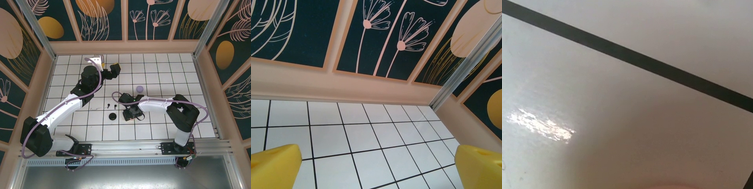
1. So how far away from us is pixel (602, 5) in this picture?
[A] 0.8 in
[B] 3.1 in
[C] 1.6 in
[B]
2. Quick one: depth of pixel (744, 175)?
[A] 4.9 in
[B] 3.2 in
[B]
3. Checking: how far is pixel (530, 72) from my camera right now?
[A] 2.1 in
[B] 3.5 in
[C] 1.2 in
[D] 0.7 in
[B]
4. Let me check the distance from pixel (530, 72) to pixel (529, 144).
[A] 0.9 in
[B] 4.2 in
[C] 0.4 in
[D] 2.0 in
[A]
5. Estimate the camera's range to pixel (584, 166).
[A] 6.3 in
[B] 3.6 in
[B]
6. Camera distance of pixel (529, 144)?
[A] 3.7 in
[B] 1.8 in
[A]
